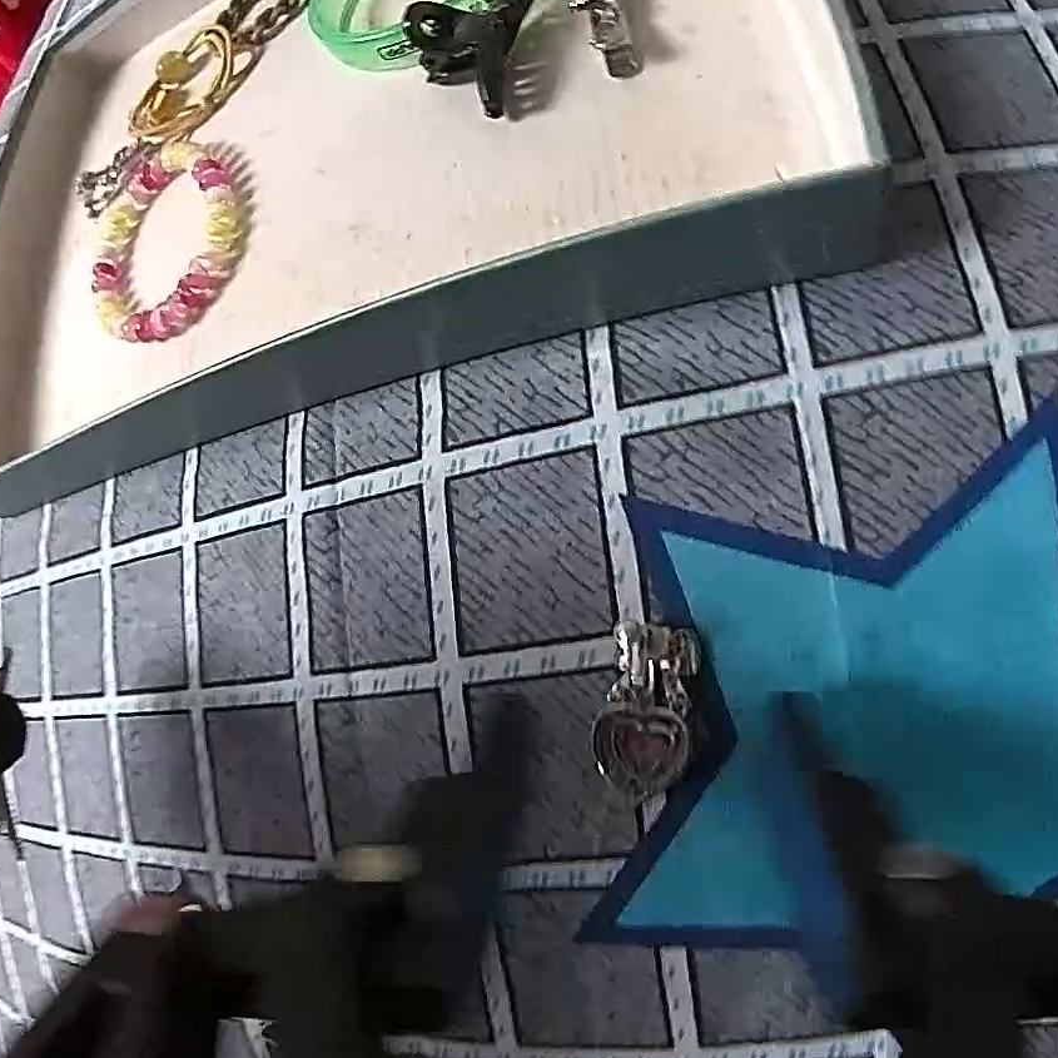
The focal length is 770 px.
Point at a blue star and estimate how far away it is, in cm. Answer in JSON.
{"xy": [958, 689], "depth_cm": 13.0}
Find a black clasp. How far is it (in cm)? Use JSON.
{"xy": [457, 45], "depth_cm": 16.3}
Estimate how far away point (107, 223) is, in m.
0.20
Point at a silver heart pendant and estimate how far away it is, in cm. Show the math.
Location: (637, 740)
Opposite edges: (592, 752), (689, 752)
Span in the image = 689 − 592 = 97 px
Real span ≈ 1.9 cm
Depth = focal length × real span / span in the image = 770 × 1.9 / 97 = 15.1 cm
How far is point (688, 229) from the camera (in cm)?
12.4
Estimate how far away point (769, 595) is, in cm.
14.1
